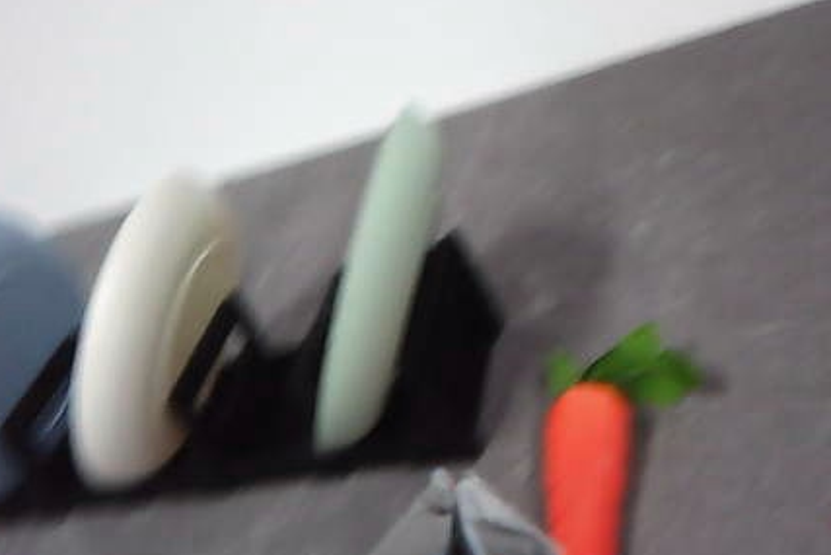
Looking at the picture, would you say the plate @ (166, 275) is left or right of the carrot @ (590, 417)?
Left
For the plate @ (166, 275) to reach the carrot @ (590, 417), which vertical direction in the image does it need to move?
Down
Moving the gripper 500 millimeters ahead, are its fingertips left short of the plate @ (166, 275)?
No
